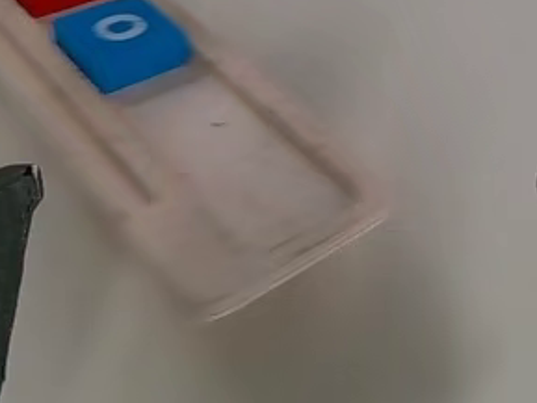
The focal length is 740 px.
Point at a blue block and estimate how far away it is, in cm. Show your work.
Position in the image: (123, 41)
Edge pixels: (73, 59), (174, 22)
Span in the image = √((174 - 73)² + (59 - 22)²) = 108 px
Physical span ≈ 3.2 cm
Distance = focal length · physical span / span in the image = 740 · 3.2 / 108 = 21.9 cm
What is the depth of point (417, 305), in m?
0.182
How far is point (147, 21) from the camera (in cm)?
21.6
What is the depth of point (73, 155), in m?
0.181
